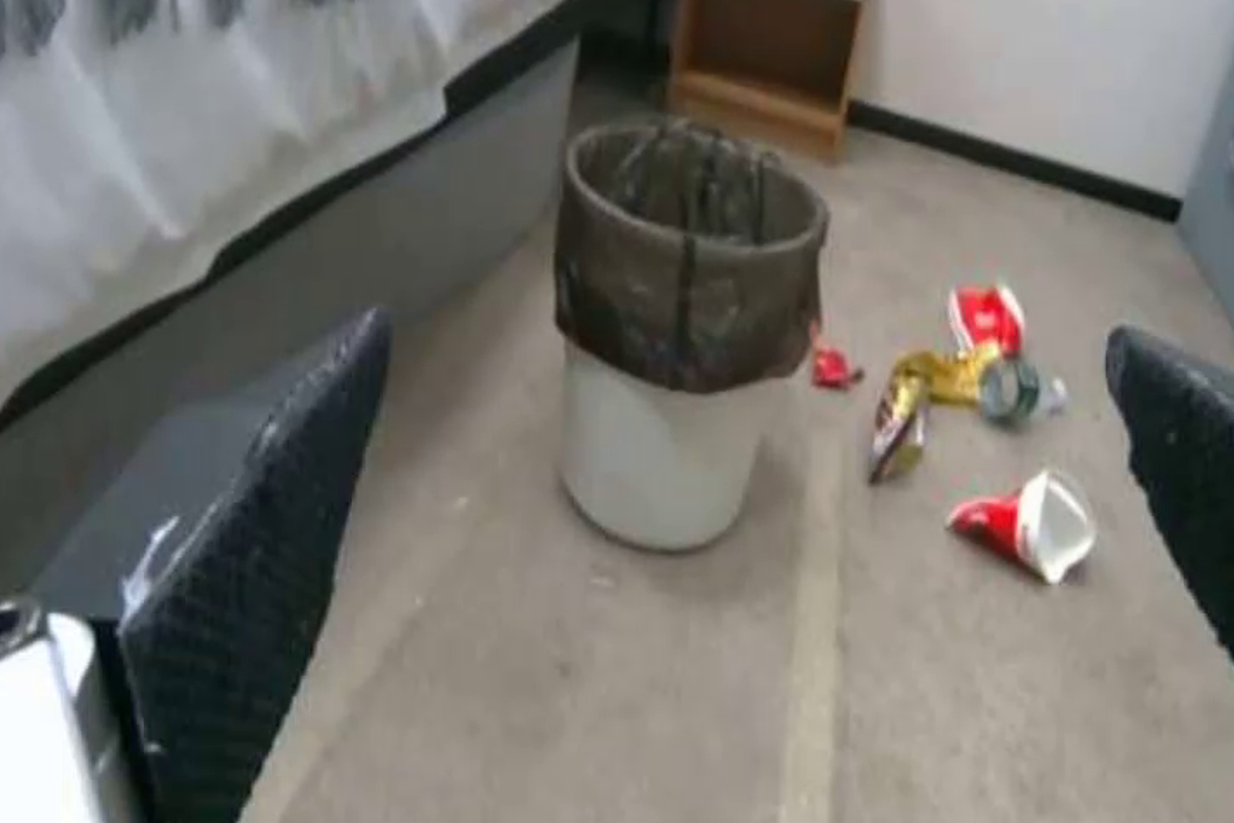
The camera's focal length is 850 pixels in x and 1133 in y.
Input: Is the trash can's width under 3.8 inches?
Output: No
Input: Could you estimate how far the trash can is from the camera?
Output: 29.5 inches
